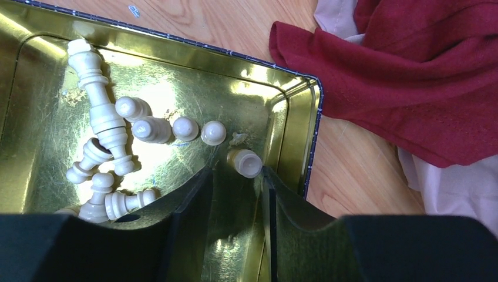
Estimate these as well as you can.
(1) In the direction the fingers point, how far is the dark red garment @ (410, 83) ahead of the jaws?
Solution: 2.4 centimetres
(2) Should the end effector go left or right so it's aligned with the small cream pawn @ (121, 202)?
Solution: left
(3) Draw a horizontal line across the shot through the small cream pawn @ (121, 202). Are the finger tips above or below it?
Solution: above
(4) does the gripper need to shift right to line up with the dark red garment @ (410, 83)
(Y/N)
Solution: Y
